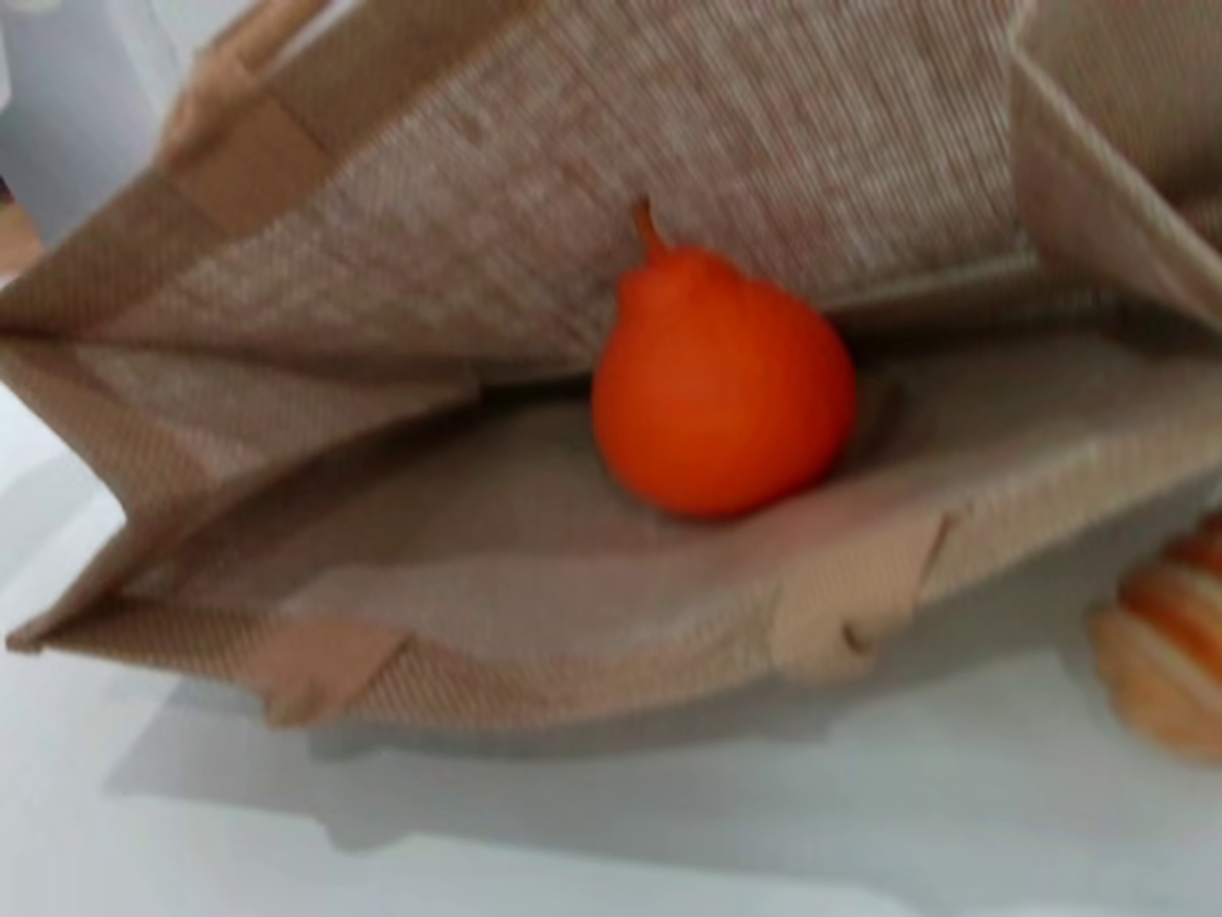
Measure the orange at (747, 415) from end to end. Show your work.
Physical span ≈ 7.5 cm
Edges: (613, 332), (830, 467)
Span in the image = √((830 − 613)² + (467 − 332)²) = 256 px
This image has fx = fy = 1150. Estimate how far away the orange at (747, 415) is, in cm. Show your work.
Depth = focal length × physical span / span in the image = 1150 × 7.5 / 256 = 33.7 cm
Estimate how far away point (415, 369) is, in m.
0.390
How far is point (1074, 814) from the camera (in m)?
0.264
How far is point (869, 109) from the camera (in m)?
0.307
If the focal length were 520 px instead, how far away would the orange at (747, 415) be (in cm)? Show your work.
Depth = focal length × physical span / span in the image = 520 × 7.5 / 256 = 15.2 cm
